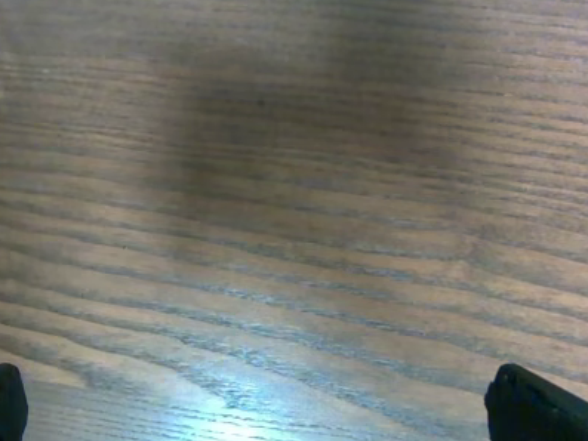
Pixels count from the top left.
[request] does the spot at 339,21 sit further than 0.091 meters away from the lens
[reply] yes
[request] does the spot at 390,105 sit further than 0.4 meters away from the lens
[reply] no
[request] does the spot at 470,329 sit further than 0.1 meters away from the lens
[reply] yes
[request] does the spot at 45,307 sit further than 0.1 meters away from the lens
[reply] yes
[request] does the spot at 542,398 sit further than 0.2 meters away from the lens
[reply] no
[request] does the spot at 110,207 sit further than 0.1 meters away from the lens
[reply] yes
